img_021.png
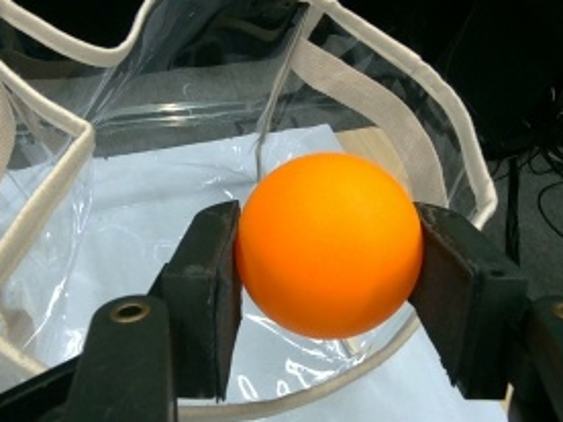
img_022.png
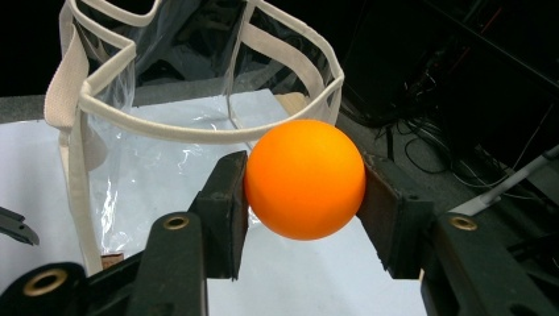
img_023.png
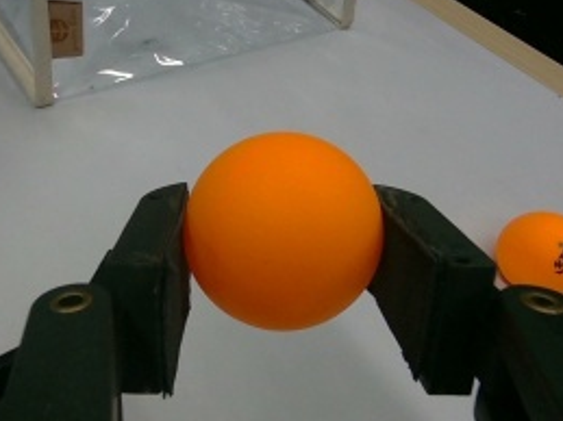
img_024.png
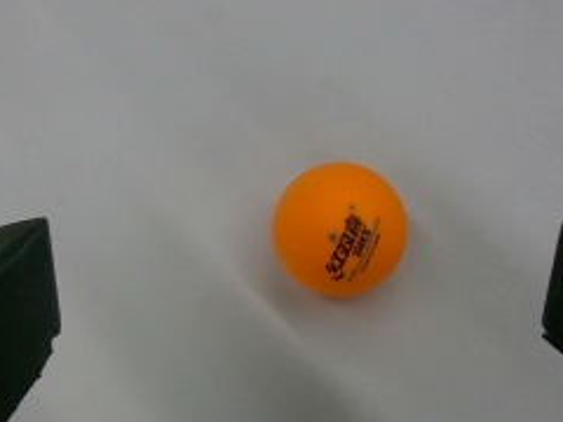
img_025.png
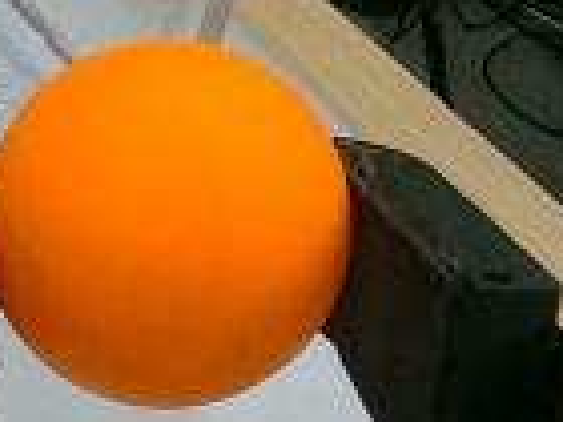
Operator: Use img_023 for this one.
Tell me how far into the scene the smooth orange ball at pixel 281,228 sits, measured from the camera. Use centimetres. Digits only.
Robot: 7.7
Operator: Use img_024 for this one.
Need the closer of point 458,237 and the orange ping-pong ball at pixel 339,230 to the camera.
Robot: orange ping-pong ball at pixel 339,230
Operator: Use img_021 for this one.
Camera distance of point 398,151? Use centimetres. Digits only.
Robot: 29.2
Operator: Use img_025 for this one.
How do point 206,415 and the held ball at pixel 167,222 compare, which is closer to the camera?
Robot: held ball at pixel 167,222
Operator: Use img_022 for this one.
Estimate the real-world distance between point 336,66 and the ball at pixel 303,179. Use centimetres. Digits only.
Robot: 21.6
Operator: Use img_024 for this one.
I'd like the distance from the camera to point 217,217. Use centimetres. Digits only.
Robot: 17.3
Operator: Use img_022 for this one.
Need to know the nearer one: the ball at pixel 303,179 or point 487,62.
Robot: ball at pixel 303,179
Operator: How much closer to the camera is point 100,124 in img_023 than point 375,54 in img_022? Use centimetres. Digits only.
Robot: 121.8
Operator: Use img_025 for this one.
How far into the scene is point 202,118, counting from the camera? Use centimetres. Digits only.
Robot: 8.8
